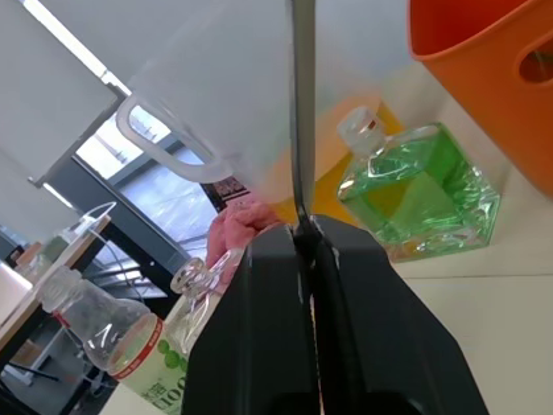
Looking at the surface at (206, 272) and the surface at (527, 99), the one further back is the surface at (206, 272).
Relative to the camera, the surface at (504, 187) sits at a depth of 425 mm.
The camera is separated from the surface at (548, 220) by 367 mm.
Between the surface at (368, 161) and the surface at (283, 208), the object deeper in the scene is the surface at (283, 208).
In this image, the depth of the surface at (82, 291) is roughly 419 mm.
